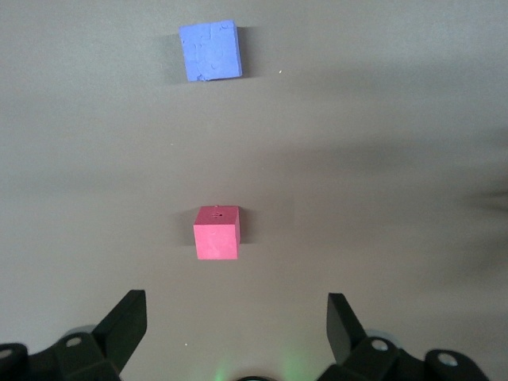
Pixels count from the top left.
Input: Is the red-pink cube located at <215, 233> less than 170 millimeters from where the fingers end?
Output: Nope.
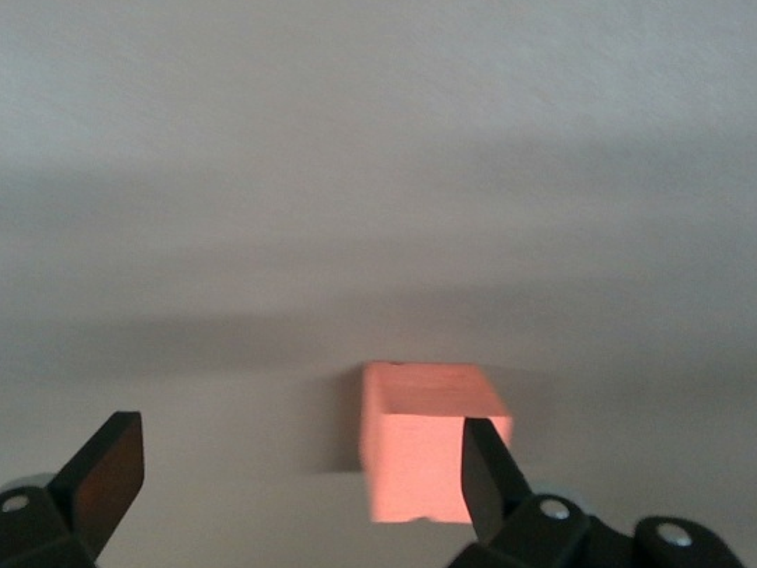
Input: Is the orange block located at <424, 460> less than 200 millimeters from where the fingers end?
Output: Yep.
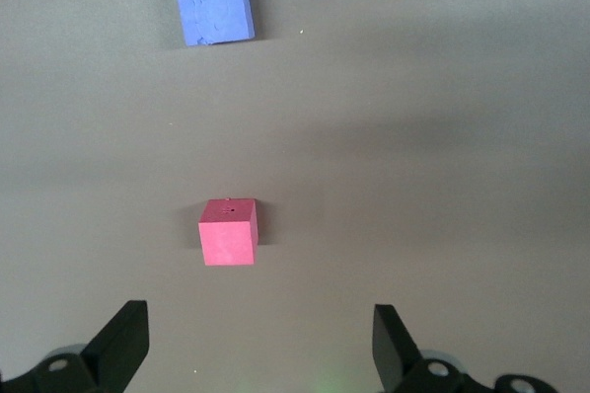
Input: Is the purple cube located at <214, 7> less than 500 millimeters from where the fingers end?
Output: Yep.
